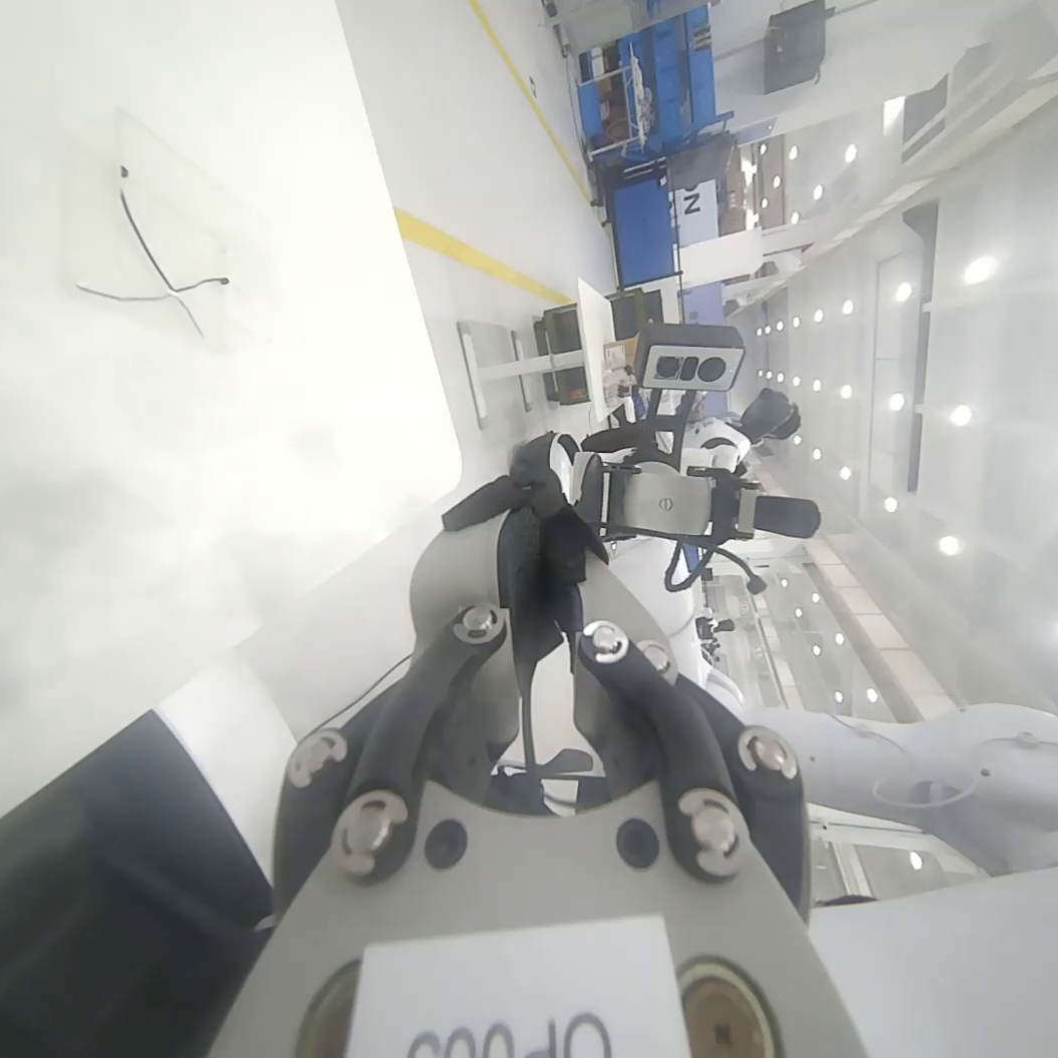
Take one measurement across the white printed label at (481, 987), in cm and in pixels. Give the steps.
Physical size ≈ 3.3 cm
Opposite edges: (359, 987), (676, 987)
Size in pixels = 676 − 359 = 317 px
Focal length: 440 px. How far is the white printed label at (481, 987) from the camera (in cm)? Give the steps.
Distance from the camera = focal length × physical size / size in pixels = 440 × 3.3 / 317 = 4.6 cm
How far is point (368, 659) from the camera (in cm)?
134.5
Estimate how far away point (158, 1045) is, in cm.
44.8
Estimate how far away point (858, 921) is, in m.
0.284
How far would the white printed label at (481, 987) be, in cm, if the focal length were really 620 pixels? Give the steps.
Distance from the camera = focal length × physical size / size in pixels = 620 × 3.3 / 317 = 6.5 cm
